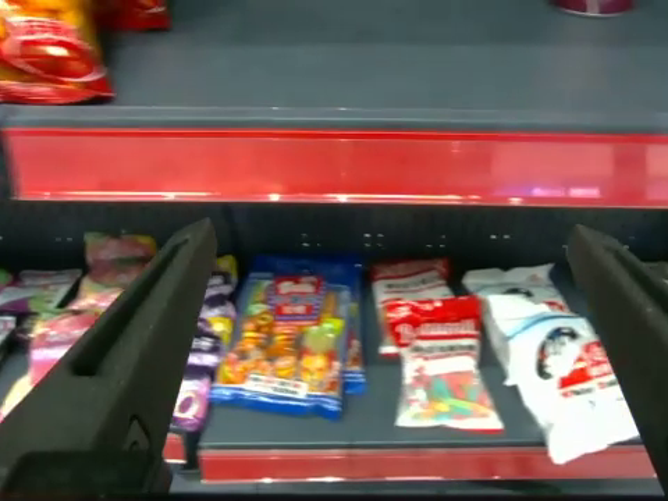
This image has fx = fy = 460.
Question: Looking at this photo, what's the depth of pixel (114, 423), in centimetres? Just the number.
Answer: 7.5

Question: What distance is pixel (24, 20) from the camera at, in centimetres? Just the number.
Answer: 23.9

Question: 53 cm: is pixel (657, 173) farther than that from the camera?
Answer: No.

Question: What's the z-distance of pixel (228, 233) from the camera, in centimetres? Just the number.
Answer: 60.4

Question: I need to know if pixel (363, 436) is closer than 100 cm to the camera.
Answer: Yes.

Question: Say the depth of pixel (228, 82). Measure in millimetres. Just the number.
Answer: 263

